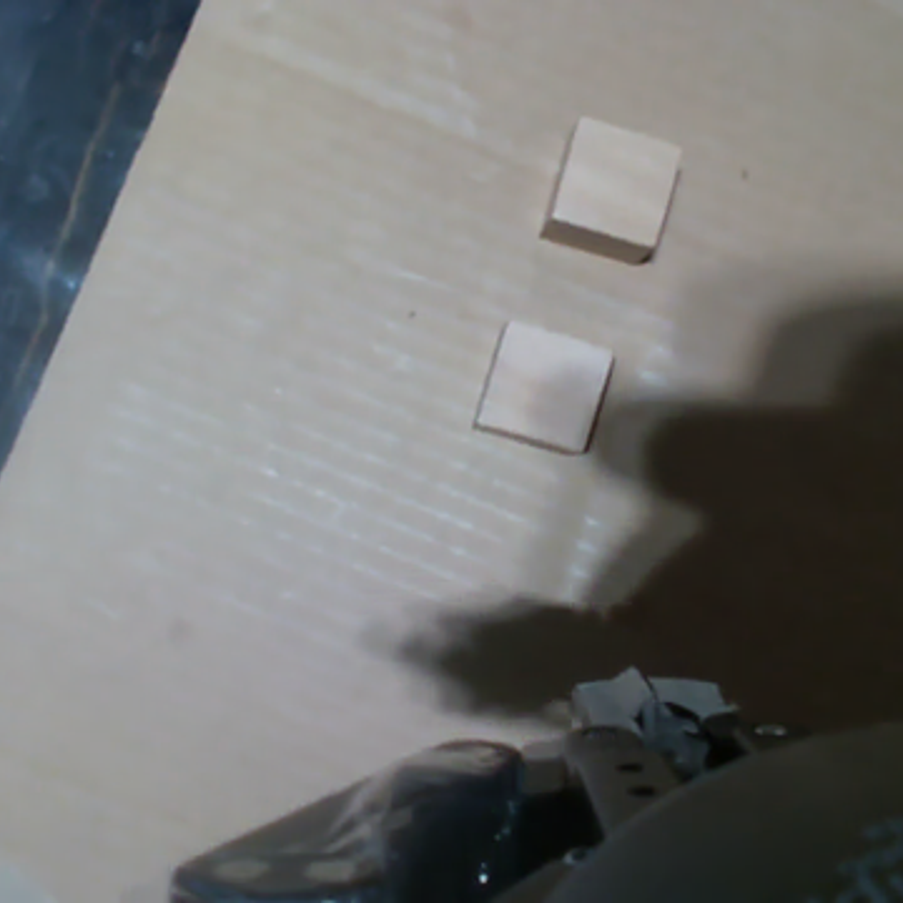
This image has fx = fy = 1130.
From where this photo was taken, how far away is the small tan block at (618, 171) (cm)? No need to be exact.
32 cm
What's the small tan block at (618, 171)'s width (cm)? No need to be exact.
3 cm
